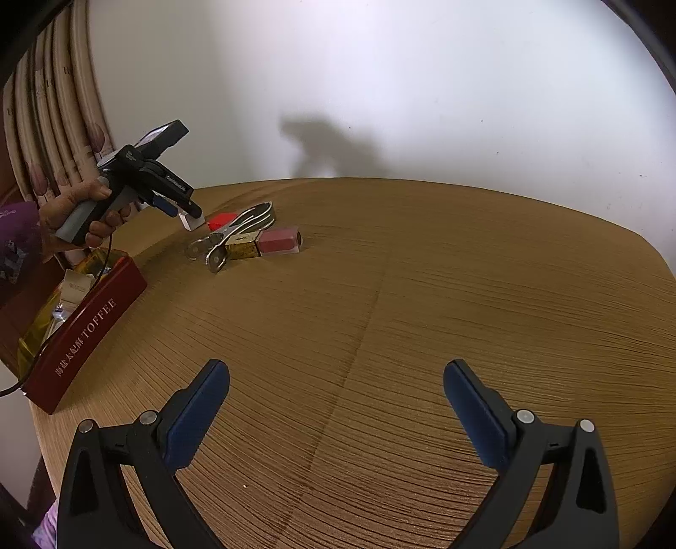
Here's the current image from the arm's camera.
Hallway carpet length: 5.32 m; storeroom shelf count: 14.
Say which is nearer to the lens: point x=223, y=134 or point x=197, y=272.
point x=197, y=272
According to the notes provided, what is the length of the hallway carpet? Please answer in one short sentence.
The hallway carpet is 5.32 m long.
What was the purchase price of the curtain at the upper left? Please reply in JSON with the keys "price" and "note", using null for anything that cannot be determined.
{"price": null, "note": "The price of the curtain cannot be determined from the photograph."}
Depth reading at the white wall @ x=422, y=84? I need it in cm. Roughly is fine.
26 cm
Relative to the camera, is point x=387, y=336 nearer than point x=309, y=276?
yes
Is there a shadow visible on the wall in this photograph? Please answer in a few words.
Yes, a shadow is visible.
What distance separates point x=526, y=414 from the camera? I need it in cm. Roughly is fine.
6 cm
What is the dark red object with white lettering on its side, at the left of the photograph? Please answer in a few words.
A toffee box.
